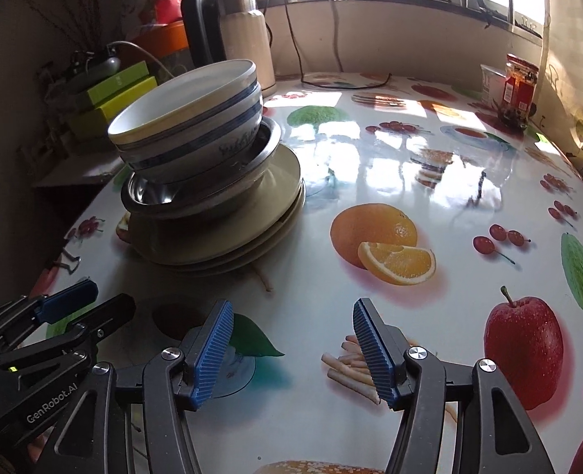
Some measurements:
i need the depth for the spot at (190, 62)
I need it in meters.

0.508 meters.

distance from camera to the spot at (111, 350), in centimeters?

13.7 centimeters.

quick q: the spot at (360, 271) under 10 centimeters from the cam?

No.

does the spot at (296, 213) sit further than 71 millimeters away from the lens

Yes.

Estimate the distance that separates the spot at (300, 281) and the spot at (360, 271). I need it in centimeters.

3.9 centimeters.

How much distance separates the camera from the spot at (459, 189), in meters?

0.195 meters.

